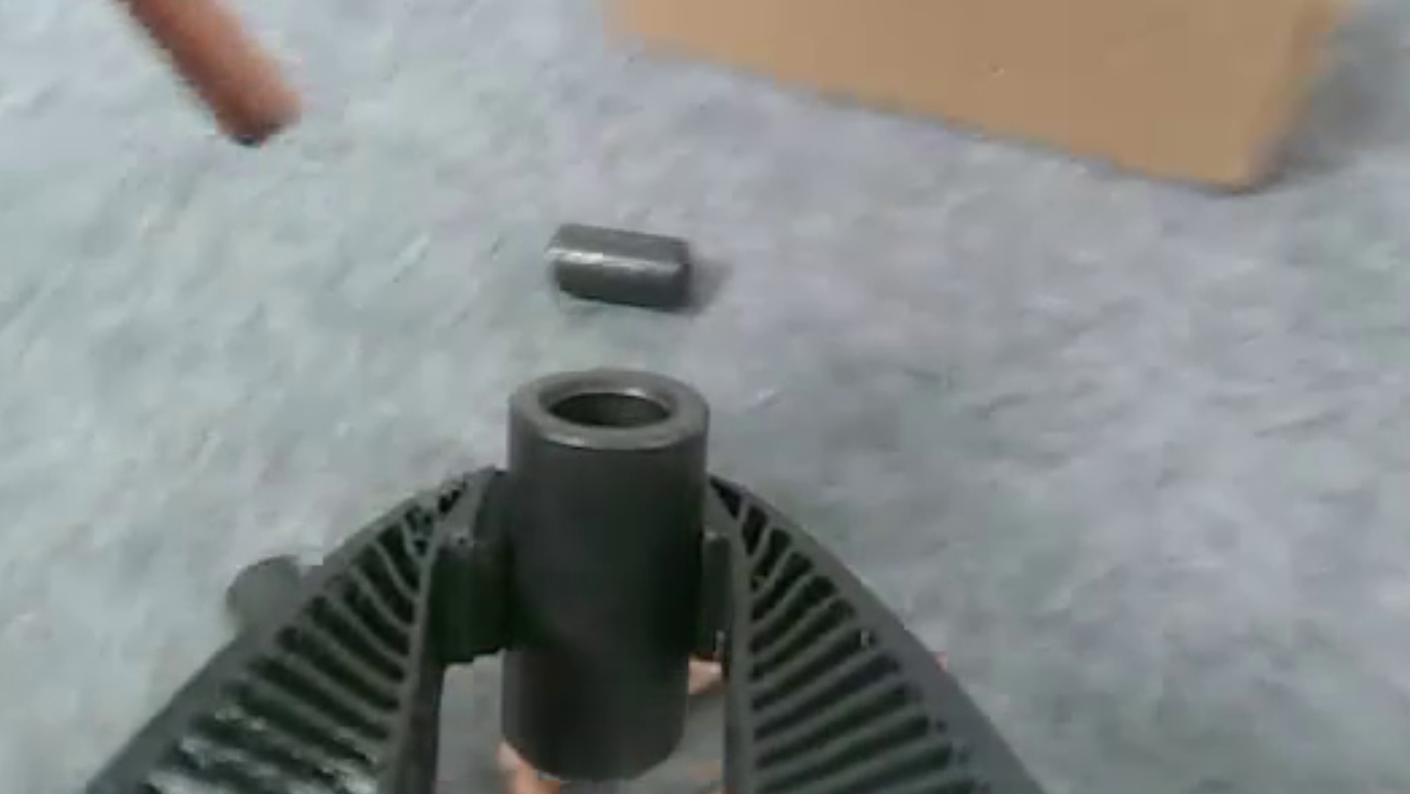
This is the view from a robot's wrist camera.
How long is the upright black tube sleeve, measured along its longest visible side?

4.3cm

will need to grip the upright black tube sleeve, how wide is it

2.0cm

